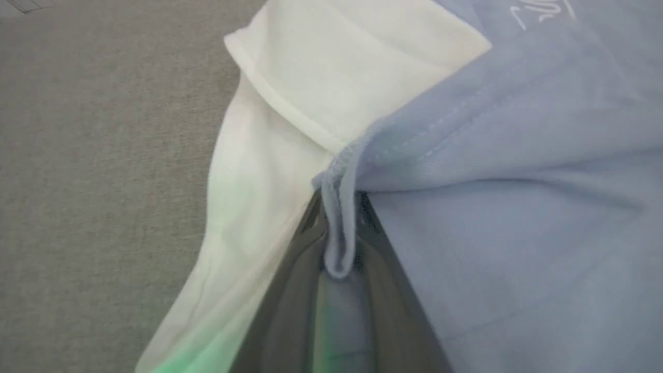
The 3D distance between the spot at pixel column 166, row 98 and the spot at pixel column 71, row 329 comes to 0.104 meters.
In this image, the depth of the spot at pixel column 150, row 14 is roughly 0.147 meters.
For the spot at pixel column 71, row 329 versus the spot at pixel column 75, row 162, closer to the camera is the spot at pixel column 71, row 329.
